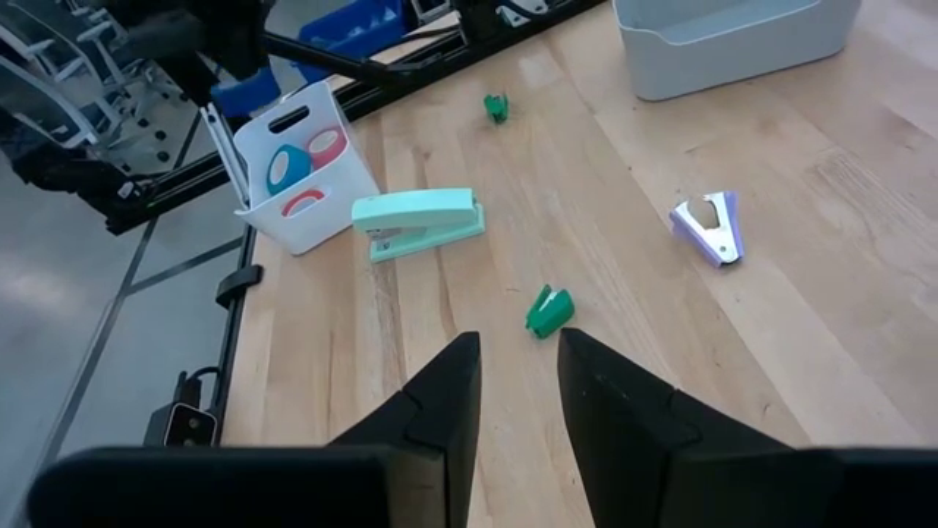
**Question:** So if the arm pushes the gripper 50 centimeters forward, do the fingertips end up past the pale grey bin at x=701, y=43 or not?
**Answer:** yes

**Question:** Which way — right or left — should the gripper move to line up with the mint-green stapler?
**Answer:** left

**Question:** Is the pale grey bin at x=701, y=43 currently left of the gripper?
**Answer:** no

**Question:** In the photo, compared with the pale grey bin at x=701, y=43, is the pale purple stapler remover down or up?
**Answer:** down

